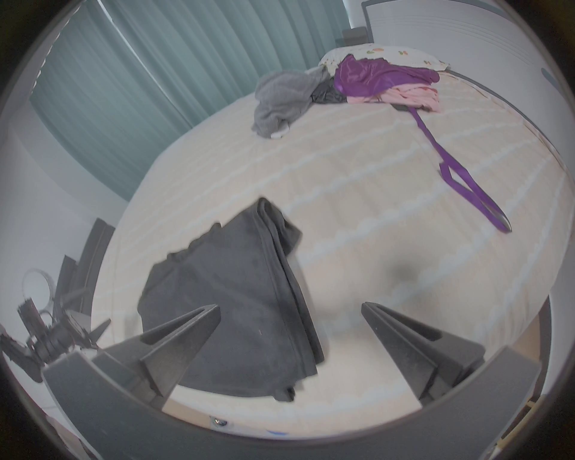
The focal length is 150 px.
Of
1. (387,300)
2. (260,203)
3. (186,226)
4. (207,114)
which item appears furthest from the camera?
(207,114)

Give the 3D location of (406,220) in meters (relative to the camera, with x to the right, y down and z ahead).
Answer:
(0.133, -0.011, 0.148)

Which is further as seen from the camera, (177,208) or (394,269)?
(177,208)

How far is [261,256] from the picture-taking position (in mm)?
178

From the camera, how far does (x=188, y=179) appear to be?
1.346 feet

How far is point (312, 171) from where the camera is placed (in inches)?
9.13

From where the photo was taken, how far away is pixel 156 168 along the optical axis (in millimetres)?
796

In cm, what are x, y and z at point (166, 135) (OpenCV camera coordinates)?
(-124.2, -97.1, 118.5)

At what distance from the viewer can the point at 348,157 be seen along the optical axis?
22.1 cm

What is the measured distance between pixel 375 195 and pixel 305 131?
22.2cm

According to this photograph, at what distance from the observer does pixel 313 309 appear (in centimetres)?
14.4

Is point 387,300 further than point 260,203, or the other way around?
point 260,203

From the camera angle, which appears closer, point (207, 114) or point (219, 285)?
point (219, 285)

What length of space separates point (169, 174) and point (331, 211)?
687mm

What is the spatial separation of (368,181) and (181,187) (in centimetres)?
48.8

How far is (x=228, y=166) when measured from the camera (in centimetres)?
34.3

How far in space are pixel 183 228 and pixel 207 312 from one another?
0.938 feet

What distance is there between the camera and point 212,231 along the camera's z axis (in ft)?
0.747

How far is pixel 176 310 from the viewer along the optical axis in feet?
0.606

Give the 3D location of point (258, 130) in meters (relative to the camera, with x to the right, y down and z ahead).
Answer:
(-0.070, -0.241, 0.332)

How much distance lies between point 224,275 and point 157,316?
6.45 inches

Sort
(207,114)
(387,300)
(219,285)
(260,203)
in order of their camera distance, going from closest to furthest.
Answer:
1. (387,300)
2. (219,285)
3. (260,203)
4. (207,114)

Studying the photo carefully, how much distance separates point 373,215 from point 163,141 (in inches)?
78.00
